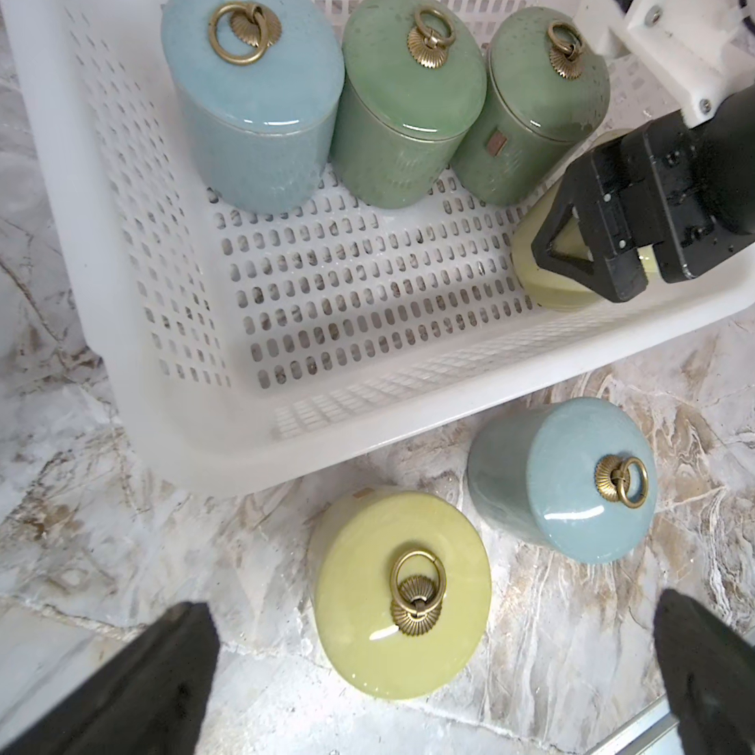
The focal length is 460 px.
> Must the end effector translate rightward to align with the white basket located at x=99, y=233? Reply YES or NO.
NO
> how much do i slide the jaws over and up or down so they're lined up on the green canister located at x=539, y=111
right 57 mm and up 87 mm
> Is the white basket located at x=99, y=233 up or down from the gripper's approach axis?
up
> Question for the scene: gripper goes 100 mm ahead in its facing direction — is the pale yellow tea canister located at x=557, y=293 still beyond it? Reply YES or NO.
YES
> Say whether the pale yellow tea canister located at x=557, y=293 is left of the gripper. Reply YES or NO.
NO
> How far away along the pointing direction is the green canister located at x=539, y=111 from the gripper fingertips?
224 mm
